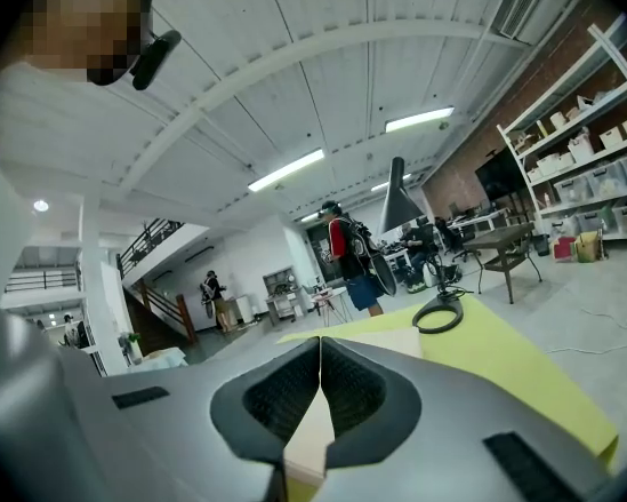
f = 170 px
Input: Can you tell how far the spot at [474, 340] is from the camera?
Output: Somewhere near 24.5 cm.
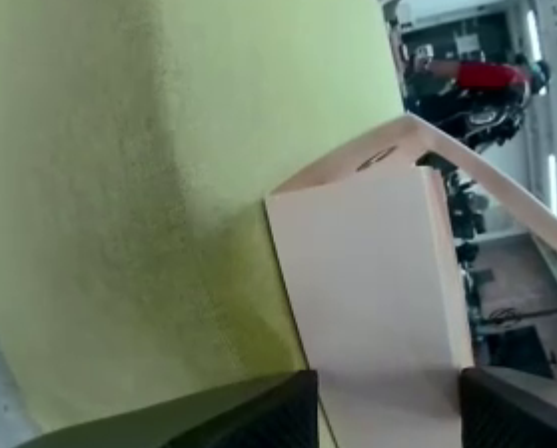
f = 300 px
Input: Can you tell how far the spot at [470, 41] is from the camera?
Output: Somewhere near 428.0 cm.
